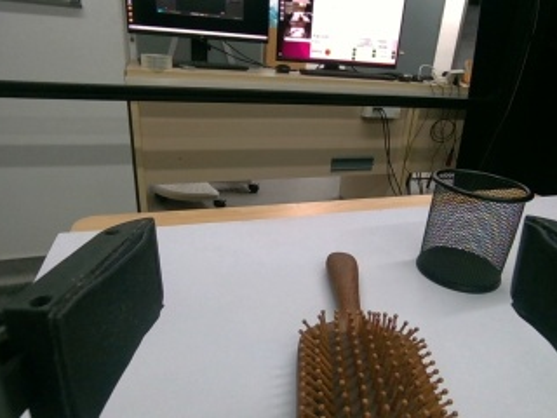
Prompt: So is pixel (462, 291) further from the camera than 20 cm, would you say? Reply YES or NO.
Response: YES

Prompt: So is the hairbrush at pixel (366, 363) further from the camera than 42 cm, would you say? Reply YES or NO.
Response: NO

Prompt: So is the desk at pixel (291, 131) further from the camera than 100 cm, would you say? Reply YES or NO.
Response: YES

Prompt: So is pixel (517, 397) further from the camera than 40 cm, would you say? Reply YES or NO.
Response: NO

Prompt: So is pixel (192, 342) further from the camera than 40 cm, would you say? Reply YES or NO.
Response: NO

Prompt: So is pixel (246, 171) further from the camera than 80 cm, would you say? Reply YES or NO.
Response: YES

